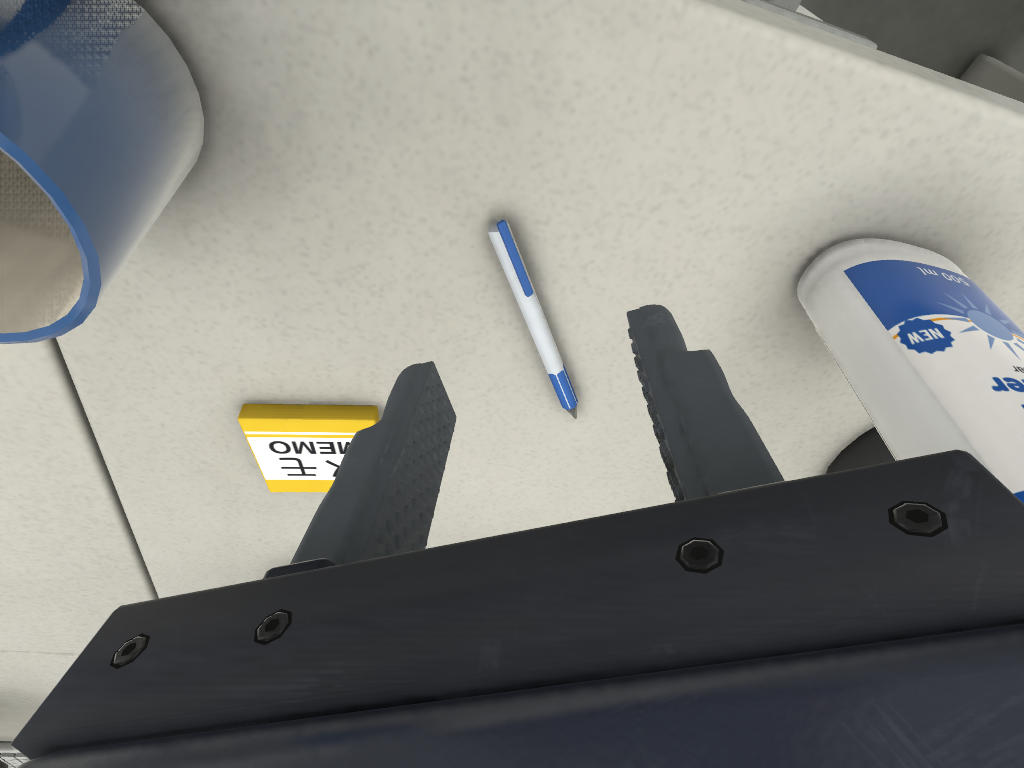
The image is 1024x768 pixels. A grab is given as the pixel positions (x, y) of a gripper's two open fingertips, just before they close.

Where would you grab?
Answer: [[510, 338], [571, 321]]

